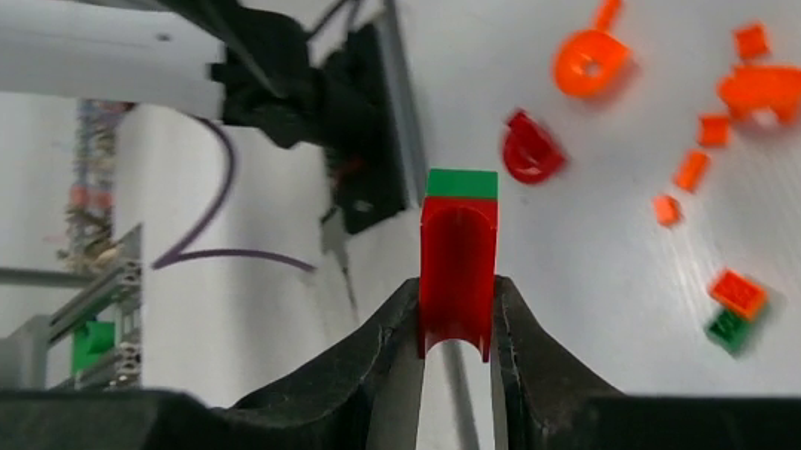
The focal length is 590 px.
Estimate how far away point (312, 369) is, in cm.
8.3
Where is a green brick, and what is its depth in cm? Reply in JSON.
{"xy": [445, 183], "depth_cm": 13.0}
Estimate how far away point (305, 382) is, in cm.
8.1
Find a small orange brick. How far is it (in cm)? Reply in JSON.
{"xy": [736, 293], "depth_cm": 30.2}
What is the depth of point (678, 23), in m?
0.369
